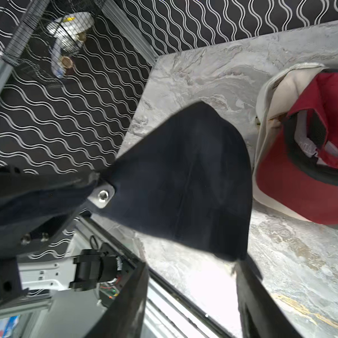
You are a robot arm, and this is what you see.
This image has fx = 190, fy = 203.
Input: Along the line the hand is pointing, how far ahead of the fingertips does the cream cap at x=280, y=88 lie?
Output: 30.9 cm
Input: To grab the cream cap at x=280, y=88, do I steer left or right?
Output: right
